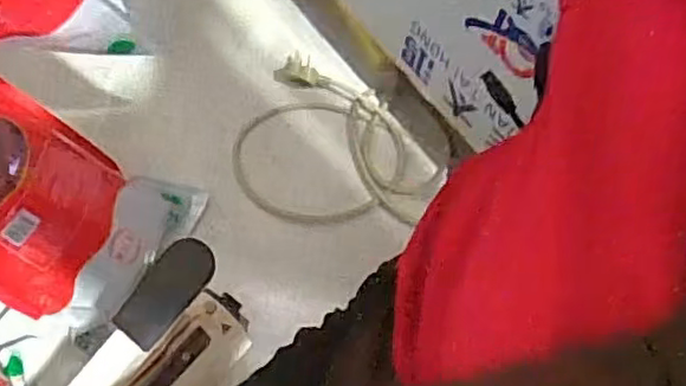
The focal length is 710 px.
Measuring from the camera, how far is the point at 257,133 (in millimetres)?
874

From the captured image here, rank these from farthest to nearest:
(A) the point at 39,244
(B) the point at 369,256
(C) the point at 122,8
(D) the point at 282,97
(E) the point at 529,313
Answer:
(D) the point at 282,97 > (B) the point at 369,256 > (A) the point at 39,244 > (C) the point at 122,8 > (E) the point at 529,313

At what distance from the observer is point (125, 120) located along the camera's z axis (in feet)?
2.69

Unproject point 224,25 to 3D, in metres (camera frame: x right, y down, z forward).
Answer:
(-0.165, -0.231, 0.975)

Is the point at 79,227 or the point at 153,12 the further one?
the point at 153,12

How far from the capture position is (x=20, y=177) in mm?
623

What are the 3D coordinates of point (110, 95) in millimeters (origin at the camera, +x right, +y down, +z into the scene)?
(-295, -124, 875)

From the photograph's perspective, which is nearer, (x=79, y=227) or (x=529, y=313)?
(x=529, y=313)

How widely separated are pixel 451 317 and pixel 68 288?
17.62 inches

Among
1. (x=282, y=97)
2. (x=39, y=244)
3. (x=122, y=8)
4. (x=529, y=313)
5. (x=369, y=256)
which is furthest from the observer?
(x=282, y=97)

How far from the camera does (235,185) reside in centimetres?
82.5

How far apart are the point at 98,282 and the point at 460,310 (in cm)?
44.8

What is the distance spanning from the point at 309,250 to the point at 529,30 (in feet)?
1.05

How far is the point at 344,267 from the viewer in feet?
2.59

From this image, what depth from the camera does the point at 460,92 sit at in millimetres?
768

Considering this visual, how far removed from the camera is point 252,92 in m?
0.91

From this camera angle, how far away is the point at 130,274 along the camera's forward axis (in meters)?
0.70

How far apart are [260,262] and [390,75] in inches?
12.21

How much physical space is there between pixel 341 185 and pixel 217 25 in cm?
30.4

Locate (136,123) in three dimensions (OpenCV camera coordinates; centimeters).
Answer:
(-24.6, -8.3, 82.6)

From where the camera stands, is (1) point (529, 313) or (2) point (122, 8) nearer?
(1) point (529, 313)

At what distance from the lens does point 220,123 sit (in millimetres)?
868

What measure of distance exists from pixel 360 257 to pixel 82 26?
41.3 centimetres
